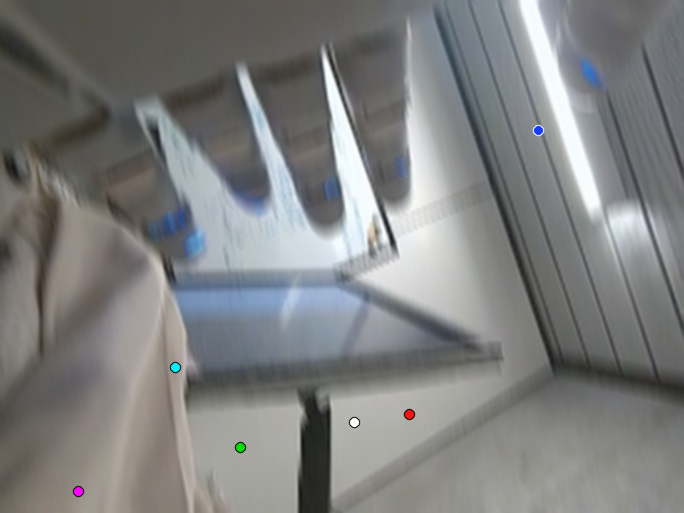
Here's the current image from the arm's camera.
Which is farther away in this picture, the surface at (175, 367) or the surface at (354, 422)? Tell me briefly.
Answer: Probably the surface at (354, 422).
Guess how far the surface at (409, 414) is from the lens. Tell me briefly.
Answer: Estimated at 245 cm.
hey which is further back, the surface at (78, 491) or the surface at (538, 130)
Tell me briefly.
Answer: The surface at (538, 130).
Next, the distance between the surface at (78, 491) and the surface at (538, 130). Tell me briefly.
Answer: Estimated: 220 cm.
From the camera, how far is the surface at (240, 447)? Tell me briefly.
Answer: The surface at (240, 447) sits about 228 cm away.
